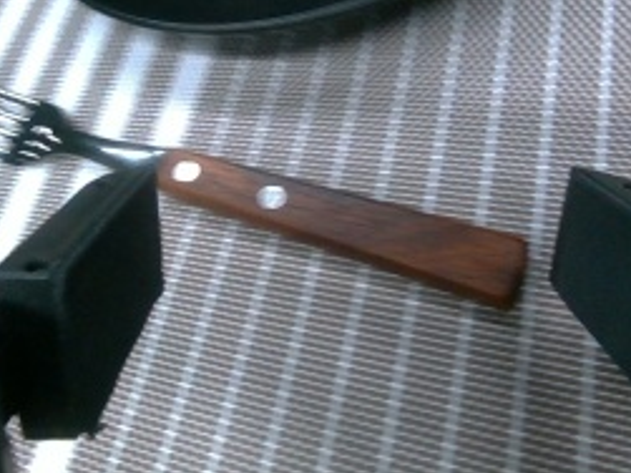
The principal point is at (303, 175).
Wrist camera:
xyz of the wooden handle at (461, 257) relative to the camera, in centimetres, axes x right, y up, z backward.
(3.5, -1.8, -12.2)
